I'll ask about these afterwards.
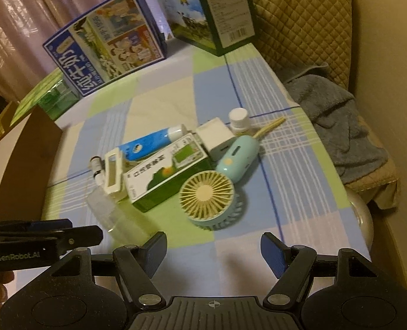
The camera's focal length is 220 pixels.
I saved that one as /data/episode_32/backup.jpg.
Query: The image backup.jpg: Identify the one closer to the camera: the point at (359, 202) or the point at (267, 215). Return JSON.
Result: {"estimate": "point at (267, 215)"}
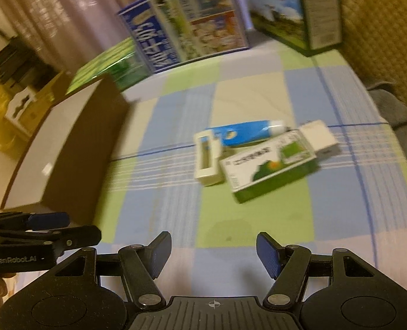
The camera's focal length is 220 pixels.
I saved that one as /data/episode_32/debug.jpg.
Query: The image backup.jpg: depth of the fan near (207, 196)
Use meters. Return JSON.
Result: {"estimate_m": 0.240}
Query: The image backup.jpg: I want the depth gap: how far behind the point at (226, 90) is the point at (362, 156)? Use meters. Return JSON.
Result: {"estimate_m": 0.135}
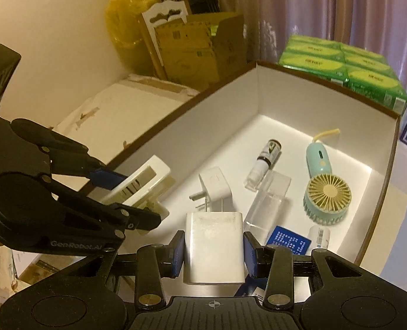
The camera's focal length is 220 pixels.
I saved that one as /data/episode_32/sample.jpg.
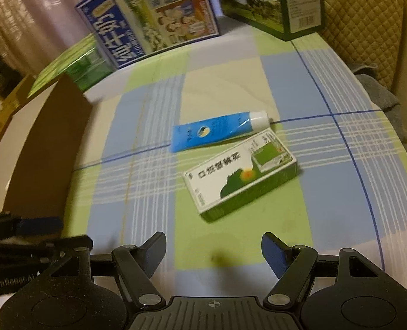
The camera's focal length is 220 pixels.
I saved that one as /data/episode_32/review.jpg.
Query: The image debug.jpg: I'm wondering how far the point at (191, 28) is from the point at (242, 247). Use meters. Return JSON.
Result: {"estimate_m": 0.504}
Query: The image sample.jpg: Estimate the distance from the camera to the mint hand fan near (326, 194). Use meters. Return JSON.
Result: {"estimate_m": 0.239}
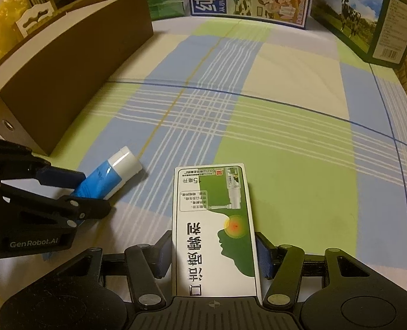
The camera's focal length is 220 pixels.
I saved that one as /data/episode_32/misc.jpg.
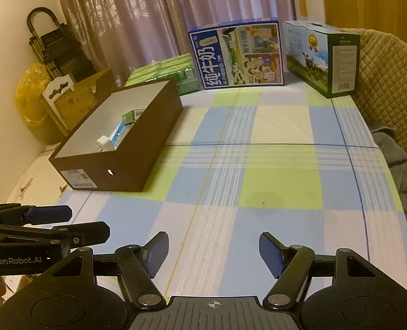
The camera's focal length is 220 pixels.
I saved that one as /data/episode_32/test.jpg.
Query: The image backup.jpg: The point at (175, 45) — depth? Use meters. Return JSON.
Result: {"estimate_m": 0.578}
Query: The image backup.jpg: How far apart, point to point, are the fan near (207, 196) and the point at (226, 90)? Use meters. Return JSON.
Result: {"estimate_m": 0.228}
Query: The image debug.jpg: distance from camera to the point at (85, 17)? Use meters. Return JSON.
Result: {"estimate_m": 1.179}
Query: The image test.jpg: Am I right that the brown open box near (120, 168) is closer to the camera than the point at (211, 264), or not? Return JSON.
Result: {"estimate": false}
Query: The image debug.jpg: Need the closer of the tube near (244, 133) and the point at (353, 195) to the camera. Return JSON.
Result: {"estimate": "point at (353, 195)"}
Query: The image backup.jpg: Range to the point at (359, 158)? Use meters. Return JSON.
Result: {"estimate_m": 0.524}
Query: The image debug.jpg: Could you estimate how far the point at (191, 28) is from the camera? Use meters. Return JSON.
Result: {"estimate_m": 0.475}
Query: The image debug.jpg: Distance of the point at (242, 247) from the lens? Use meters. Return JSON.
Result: {"estimate_m": 0.252}
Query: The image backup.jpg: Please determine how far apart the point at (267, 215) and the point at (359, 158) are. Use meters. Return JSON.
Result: {"estimate_m": 0.477}
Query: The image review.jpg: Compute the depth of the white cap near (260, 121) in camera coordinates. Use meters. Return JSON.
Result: {"estimate_m": 0.265}
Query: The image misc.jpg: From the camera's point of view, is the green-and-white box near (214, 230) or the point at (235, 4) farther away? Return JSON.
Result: {"estimate": "point at (235, 4)"}
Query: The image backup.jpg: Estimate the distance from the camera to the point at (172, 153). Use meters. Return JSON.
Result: {"estimate_m": 0.299}
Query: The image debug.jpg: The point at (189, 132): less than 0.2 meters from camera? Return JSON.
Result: {"estimate": false}
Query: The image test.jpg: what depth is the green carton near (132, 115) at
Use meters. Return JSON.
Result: {"estimate_m": 0.571}
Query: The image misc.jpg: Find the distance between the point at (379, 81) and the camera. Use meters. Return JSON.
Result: {"estimate_m": 0.288}
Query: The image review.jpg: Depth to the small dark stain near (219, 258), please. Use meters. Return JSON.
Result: {"estimate_m": 0.216}
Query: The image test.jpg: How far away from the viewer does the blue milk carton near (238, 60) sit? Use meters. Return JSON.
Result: {"estimate_m": 0.646}
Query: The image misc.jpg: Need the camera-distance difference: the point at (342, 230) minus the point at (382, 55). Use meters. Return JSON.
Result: {"estimate_m": -0.138}
